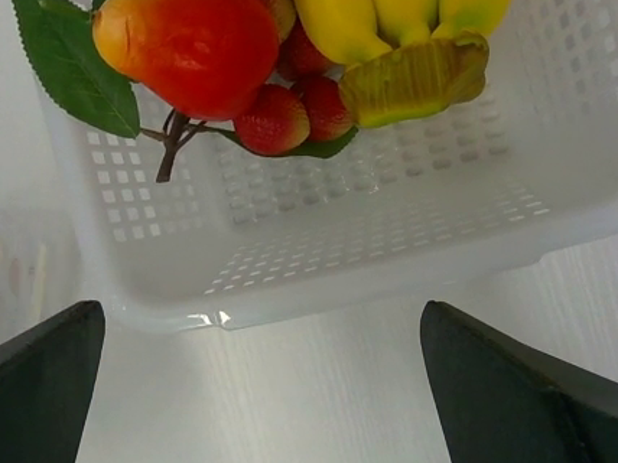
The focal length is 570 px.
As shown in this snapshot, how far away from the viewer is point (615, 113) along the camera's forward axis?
0.790ft

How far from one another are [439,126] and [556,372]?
0.25 meters

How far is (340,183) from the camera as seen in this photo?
0.35 metres

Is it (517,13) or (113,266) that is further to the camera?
(517,13)

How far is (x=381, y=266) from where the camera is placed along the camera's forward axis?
0.25m

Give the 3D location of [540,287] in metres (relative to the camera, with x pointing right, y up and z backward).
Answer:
(0.132, -0.032, -0.333)

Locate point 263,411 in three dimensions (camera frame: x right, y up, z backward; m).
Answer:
(-0.030, -0.119, -0.368)

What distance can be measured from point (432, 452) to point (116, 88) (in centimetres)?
27.8

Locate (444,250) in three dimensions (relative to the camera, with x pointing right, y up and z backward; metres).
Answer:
(0.056, -0.008, -0.243)

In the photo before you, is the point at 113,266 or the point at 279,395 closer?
the point at 113,266

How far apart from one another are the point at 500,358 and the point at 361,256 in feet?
0.53

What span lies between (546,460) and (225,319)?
0.19 m

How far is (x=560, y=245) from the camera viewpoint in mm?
233

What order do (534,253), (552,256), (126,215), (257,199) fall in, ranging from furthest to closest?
(257,199)
(552,256)
(126,215)
(534,253)

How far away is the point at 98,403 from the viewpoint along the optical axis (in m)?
0.39

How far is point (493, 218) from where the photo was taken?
0.26 m

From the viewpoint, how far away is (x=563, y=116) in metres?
0.28

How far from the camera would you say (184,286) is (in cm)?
28.2

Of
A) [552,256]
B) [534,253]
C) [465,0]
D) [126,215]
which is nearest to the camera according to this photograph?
[534,253]

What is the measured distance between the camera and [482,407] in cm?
11.1

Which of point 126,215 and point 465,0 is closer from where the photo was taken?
point 465,0

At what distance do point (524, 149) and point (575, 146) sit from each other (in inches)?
1.77

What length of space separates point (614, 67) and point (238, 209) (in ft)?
0.71
